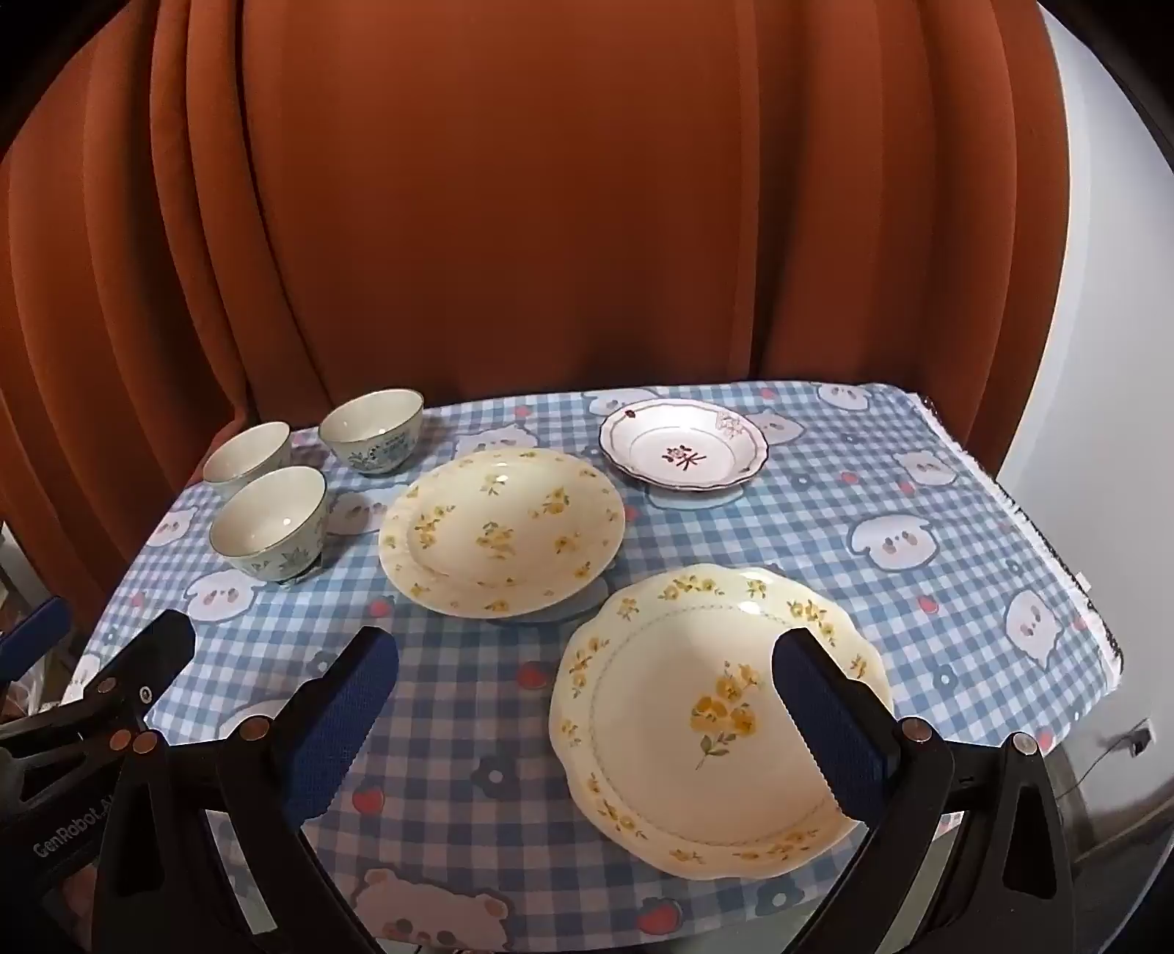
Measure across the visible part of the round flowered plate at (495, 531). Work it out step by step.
Real size ≈ 19.9 cm
Edge pixels: (379, 541), (625, 525)
Size in the image = √((625 − 379)² + (541 − 525)²) = 247 px
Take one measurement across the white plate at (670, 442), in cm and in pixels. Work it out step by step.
Real size ≈ 17.3 cm
Edge pixels: (599, 440), (768, 448)
Size in the image = √((768 − 599)² + (448 − 440)²) = 169 px
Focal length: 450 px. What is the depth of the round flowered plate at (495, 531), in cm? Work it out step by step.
Depth = focal length × real size ÷ size in the image = 450 × 19.9 ÷ 247 = 36.3 cm
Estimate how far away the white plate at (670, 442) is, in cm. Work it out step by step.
Depth = focal length × real size ÷ size in the image = 450 × 17.3 ÷ 169 = 46.1 cm
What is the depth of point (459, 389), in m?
0.580
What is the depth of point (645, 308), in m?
0.526
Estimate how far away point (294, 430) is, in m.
0.571
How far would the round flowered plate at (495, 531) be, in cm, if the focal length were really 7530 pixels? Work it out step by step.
Depth = focal length × real size ÷ size in the image = 7530 × 19.9 ÷ 247 = 606.7 cm
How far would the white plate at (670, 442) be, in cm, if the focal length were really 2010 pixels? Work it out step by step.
Depth = focal length × real size ÷ size in the image = 2010 × 17.3 ÷ 169 = 205.8 cm
